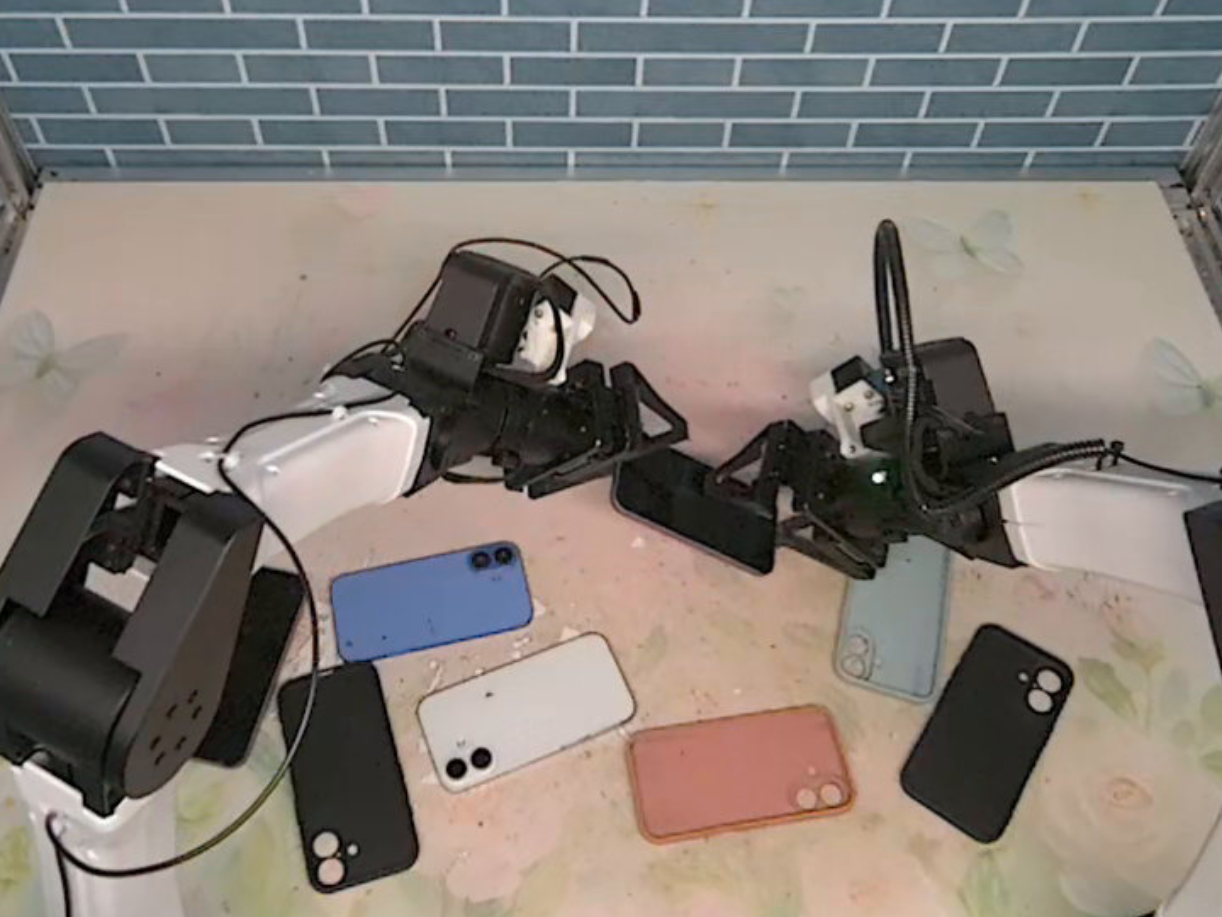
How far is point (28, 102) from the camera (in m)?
1.213
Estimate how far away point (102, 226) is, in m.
1.227
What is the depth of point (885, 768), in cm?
87.4
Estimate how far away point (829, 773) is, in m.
0.869
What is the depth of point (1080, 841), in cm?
84.7
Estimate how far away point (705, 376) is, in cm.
108.9
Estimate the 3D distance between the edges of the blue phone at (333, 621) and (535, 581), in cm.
15.4
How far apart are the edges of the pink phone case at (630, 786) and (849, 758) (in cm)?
15.5
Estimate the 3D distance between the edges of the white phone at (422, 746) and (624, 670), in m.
0.153
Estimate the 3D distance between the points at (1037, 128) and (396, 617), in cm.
77.8
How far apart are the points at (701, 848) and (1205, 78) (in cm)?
85.3
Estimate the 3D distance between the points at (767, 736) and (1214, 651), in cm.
40.5
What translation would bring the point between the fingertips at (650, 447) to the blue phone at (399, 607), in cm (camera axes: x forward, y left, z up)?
3.4, 19.0, -12.6
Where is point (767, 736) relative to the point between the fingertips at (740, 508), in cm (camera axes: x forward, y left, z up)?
-7.3, -0.9, -14.9
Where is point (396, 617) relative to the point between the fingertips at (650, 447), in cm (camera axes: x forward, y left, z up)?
2.1, 19.0, -13.1
